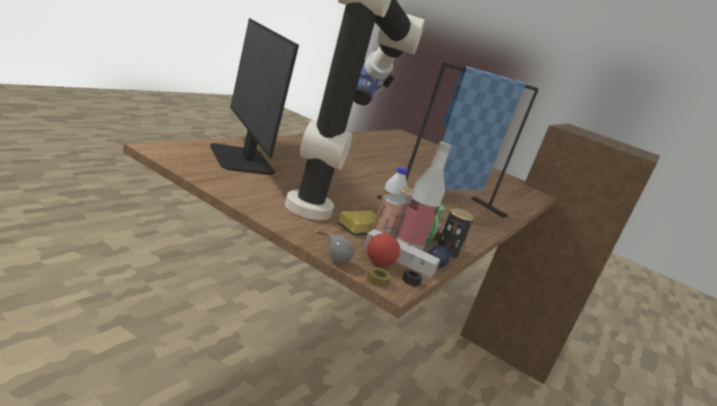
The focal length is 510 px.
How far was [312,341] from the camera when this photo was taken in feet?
7.894

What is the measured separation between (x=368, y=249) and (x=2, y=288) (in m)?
1.779

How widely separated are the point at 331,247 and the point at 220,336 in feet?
4.342

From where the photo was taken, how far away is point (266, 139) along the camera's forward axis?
1427mm

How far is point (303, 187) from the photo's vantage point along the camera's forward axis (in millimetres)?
1358

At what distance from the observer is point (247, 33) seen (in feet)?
5.561

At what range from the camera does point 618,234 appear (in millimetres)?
2349

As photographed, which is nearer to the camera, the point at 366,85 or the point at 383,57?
the point at 383,57

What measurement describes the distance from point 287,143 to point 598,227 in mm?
1494

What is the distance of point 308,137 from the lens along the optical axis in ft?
4.256

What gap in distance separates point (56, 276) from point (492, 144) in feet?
6.469

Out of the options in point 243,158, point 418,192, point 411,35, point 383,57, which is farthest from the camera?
point 243,158

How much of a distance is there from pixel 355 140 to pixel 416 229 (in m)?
1.144

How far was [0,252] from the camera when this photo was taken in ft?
7.689

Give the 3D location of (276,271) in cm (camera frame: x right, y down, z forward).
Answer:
(-46.3, 39.1, 290.4)

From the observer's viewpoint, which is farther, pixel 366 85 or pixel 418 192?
pixel 366 85

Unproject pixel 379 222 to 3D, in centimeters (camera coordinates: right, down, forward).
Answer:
(5.3, 4.9, 131.9)

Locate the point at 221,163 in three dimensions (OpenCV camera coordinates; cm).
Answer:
(-40.9, -11.7, 152.3)

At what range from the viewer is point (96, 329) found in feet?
6.779

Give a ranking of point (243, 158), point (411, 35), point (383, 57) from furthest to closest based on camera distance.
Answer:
point (243, 158) > point (383, 57) > point (411, 35)

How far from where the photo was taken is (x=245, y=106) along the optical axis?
163.4cm

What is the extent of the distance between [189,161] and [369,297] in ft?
2.353
